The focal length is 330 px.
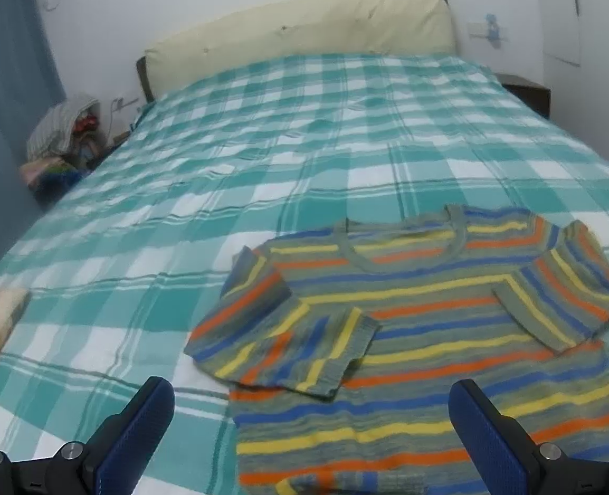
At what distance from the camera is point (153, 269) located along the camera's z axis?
45.7 centimetres

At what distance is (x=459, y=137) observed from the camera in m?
0.623

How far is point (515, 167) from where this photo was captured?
0.475m

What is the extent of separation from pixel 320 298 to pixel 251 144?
25.46 inches

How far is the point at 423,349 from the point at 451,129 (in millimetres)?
607

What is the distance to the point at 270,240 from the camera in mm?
439

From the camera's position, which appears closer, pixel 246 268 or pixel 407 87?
pixel 246 268

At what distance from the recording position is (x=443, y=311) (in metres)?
0.289

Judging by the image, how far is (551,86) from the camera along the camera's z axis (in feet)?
4.320

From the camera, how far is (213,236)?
1.609 ft

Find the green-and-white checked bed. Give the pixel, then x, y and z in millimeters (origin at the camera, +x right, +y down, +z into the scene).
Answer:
(315, 149), at (25, -225, 721)

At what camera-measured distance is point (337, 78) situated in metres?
1.227

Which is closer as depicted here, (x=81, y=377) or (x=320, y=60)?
(x=81, y=377)

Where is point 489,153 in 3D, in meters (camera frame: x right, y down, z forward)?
(0.350, -0.190, 0.534)

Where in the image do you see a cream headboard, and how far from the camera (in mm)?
(305,28), 1310 mm

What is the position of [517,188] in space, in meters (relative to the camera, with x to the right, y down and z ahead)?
(0.330, -0.102, 0.424)

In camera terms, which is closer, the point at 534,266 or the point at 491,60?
the point at 534,266

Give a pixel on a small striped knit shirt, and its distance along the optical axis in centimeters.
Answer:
[421, 360], 25.5 centimeters

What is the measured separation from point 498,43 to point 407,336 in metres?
1.920

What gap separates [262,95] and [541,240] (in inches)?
49.00
